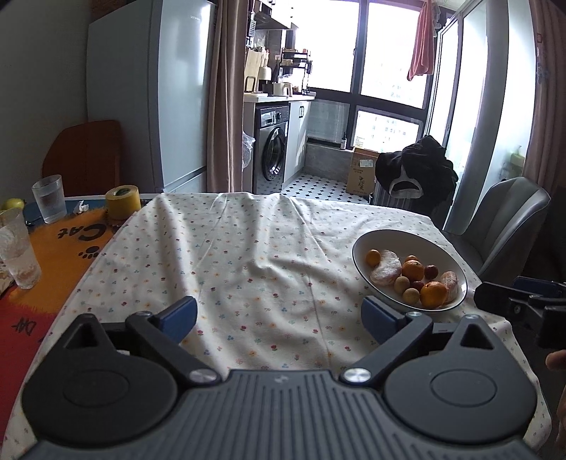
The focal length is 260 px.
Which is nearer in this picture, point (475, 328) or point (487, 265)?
point (475, 328)

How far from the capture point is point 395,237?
1.521ft

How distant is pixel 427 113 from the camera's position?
87.82 inches

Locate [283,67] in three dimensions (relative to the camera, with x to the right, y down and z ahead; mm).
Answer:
(31, -1869, 2478)

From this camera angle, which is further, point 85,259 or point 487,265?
point 487,265

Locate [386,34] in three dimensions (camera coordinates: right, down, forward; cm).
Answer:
(110.3, -209.7, 195.9)

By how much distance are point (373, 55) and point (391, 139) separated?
0.968m

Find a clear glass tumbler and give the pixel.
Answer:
(50, 198)

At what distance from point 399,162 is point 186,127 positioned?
41.41 inches

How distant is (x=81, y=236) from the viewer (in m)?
0.436

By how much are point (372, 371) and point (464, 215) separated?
149.1cm

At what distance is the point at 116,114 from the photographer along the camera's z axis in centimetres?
90.0

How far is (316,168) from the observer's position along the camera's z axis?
2.919 m

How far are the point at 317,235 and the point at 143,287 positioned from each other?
32.4cm

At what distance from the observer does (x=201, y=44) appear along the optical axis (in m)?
0.911

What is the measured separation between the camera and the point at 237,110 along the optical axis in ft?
4.134

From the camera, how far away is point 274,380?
0.189 feet

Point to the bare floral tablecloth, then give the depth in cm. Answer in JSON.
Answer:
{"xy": [248, 255], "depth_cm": 42.9}

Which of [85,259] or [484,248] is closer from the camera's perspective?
[85,259]
